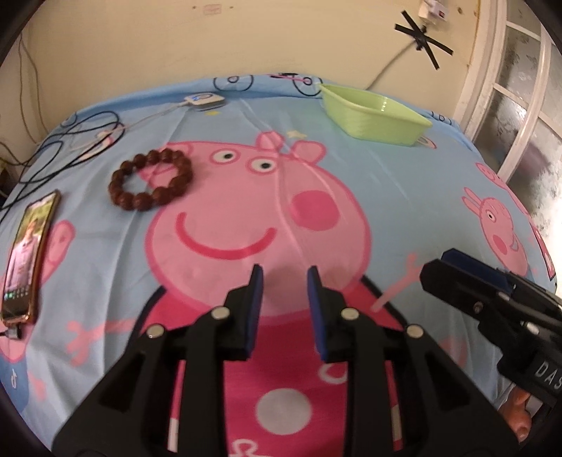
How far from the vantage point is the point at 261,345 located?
0.104m

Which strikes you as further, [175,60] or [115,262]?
[175,60]

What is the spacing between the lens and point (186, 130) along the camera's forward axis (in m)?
0.262

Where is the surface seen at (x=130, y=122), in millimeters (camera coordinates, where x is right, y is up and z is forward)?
(-280, 185, 292)

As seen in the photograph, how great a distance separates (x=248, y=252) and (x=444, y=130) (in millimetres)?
624

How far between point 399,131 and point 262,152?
0.217m

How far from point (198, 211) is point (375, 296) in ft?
0.479

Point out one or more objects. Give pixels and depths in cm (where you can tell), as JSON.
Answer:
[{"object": "blue cartoon-pig sheet", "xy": [403, 196], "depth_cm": 20.6}, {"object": "brown beaded bracelet", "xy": [151, 180]}, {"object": "phone", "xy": [30, 256]}, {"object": "light green plastic tub", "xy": [372, 112], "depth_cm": 24.5}]

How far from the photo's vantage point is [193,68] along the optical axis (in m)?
0.346

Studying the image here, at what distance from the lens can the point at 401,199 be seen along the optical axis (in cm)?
20.2

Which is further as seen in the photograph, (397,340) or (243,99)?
(243,99)

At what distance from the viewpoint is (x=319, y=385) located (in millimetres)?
91

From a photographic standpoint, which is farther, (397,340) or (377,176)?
(377,176)

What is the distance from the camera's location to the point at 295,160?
226 millimetres

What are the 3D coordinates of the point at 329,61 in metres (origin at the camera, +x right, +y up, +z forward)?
(0.105, 0.367, 0.386)

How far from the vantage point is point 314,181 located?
0.669 feet

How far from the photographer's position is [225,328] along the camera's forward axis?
0.239 feet

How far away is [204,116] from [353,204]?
0.888ft
